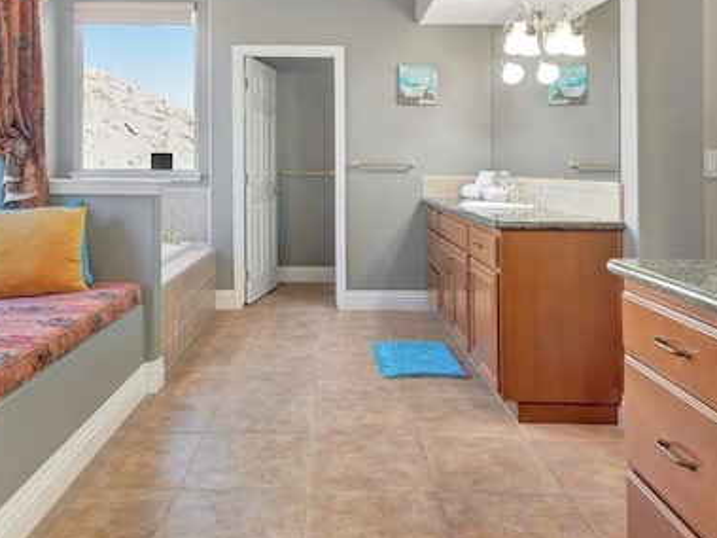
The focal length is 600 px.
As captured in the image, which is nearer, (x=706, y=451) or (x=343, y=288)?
(x=706, y=451)

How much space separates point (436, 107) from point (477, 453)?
3.06 m

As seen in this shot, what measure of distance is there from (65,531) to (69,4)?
417 centimetres

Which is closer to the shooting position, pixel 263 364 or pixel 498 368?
pixel 498 368

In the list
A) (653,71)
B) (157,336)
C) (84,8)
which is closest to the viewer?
(653,71)

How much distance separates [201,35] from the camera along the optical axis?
4.59 metres

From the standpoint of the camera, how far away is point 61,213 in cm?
262

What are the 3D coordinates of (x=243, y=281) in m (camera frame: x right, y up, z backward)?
(-0.94, -0.09, -4.83)

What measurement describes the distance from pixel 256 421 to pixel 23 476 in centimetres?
101

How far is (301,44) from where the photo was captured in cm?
456

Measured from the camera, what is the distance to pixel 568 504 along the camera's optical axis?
202 centimetres

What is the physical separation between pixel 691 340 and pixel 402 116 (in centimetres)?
377

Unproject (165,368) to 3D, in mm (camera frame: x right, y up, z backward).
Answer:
(-1036, -524, -3212)

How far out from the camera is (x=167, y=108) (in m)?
4.75

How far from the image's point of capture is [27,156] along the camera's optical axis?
8.82ft

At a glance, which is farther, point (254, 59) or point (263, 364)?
point (254, 59)

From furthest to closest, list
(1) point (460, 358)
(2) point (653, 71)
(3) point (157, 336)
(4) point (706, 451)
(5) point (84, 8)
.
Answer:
1. (5) point (84, 8)
2. (1) point (460, 358)
3. (3) point (157, 336)
4. (2) point (653, 71)
5. (4) point (706, 451)

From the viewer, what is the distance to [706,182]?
8.35ft

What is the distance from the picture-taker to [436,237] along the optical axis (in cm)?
429

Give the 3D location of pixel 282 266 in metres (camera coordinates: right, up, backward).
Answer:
(-0.79, 0.04, -6.17)

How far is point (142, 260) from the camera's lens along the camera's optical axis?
2885mm

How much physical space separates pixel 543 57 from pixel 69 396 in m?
3.19

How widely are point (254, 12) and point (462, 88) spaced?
5.72ft
